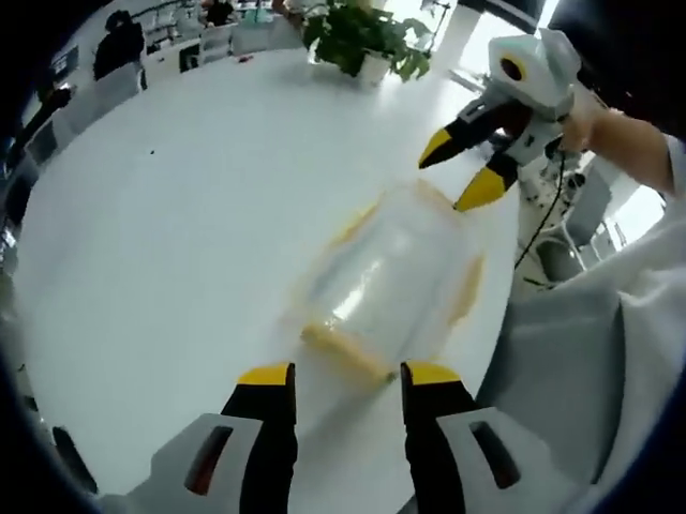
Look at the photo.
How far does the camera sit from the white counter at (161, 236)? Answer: 195 millimetres
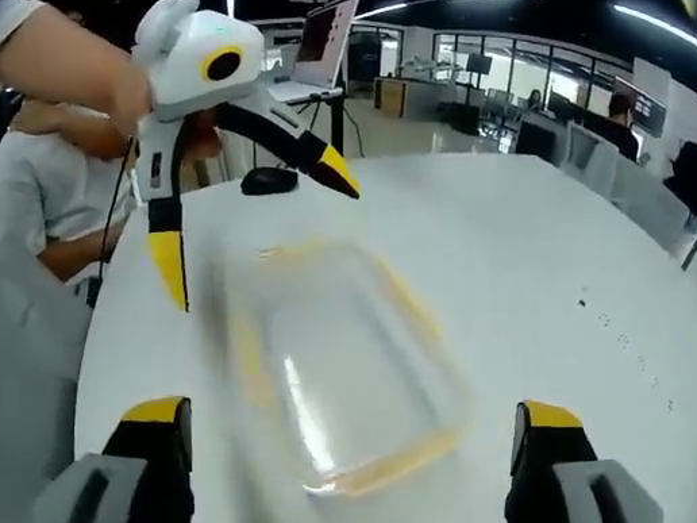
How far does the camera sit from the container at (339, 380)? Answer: 216 millimetres
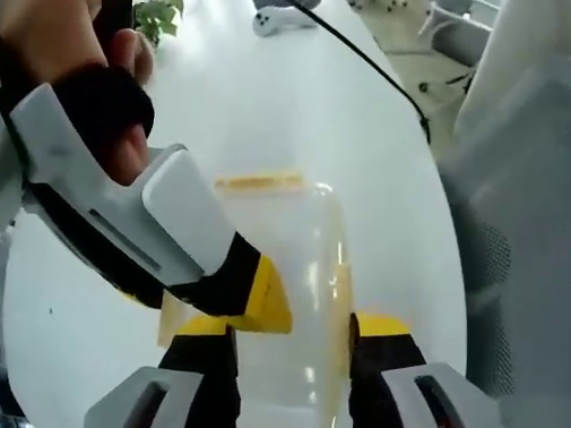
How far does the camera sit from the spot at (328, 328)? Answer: 176 millimetres
